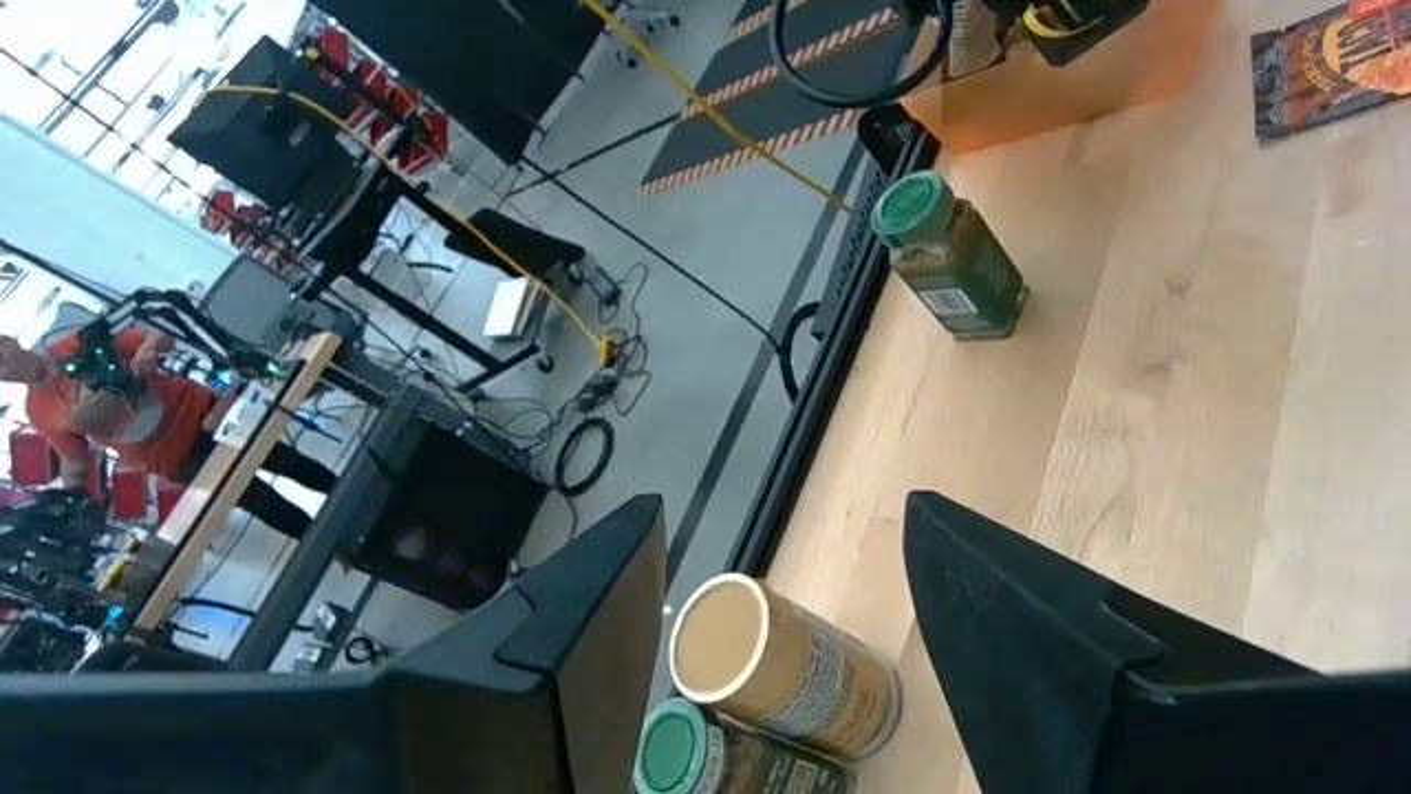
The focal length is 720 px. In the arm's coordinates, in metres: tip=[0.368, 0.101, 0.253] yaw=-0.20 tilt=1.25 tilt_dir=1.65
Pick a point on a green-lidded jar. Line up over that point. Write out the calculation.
Green-lidded jar: at (684, 750)
Where the gripper would land: below the picture
Gap right in the picture ≈ -0.159 m
Gap up in the picture ≈ 0.048 m
Picture right, in the arm's axes = (cos(yaw), sin(yaw)) = (cos(-0.20), sin(-0.20)) = (0.980, -0.199)
Picture up, in the arm's axes = (-sin(yaw), cos(yaw)) = (0.199, 0.980)
Move = gap right × picture right + gap up × picture up = -0.159 × (0.980, -0.199) + 0.048 × (0.199, 0.980) = (-0.146, 0.079) m
New position = tip + move = (0.368, 0.101) + (-0.146, 0.079) = (0.222, 0.180) m
Length of the move = √((-0.146)² + 0.079²) = 0.166 m
Lined up before moving (within 0.02 m)? 0.166 ≥ 0.02, so no
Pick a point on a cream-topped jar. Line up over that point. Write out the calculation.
Cream-topped jar: at (779, 662)
Where the gripper would land: below the picture
Gap right in the picture ≈ -0.110 m
Gap up in the picture ≈ 0.075 m
Picture right, in the arm's axes = (cos(yaw), sin(yaw)) = (cos(-0.20), sin(-0.20)) = (0.980, -0.199)
Picture up, in the arm's axes = (-sin(yaw), cos(yaw)) = (0.199, 0.980)
Move = gap right × picture right + gap up × picture up = -0.110 × (0.980, -0.199) + 0.075 × (0.199, 0.980) = (-0.093, 0.095) m
New position = tip + move = (0.368, 0.101) + (-0.093, 0.095) = (0.275, 0.196) m
Length of the move = √((-0.093)² + 0.095²) = 0.133 m
Lined up before moving (within 0.02 m)? 0.133 ≥ 0.02, so no
